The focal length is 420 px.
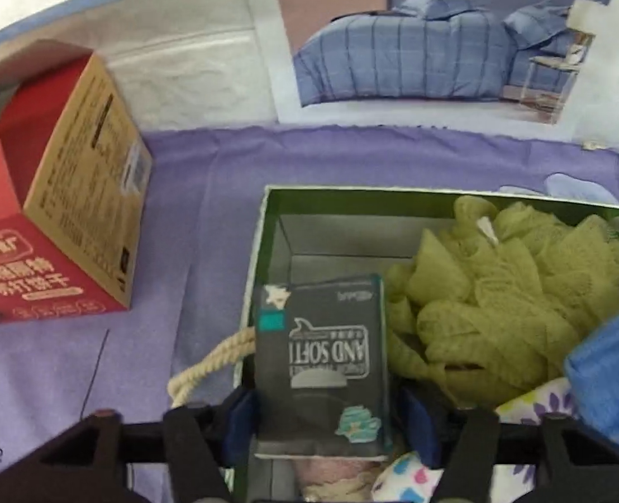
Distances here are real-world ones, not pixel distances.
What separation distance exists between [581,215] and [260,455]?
18.2 cm

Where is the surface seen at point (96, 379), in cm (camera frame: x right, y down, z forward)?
(-12.9, 7.4, 21.9)

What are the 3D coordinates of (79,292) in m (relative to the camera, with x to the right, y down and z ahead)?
(-0.133, 0.021, 0.213)

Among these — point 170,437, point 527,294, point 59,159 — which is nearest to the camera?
point 170,437

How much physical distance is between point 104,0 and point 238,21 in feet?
0.26

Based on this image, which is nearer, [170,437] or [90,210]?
[170,437]

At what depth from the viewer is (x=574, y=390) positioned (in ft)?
0.34

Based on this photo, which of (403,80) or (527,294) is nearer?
(527,294)

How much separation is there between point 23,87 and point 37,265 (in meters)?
0.12

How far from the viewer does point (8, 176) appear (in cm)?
13.9

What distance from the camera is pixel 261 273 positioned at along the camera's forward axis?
7.15 inches

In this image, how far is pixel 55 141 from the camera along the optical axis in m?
0.17

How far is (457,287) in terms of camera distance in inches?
5.14

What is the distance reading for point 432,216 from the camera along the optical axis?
19.5cm

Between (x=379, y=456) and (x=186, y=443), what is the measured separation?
6.9cm

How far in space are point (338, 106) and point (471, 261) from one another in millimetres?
165

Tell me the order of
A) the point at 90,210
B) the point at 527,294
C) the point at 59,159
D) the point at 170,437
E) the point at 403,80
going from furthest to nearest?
the point at 403,80, the point at 90,210, the point at 59,159, the point at 527,294, the point at 170,437

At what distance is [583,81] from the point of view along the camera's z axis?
7.98 inches

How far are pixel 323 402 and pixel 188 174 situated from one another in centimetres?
20.0

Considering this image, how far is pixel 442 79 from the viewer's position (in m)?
0.23

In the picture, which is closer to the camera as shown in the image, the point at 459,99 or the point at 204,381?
the point at 204,381

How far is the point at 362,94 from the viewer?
0.25 m

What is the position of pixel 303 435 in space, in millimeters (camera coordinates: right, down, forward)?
(-3, 61, 129)
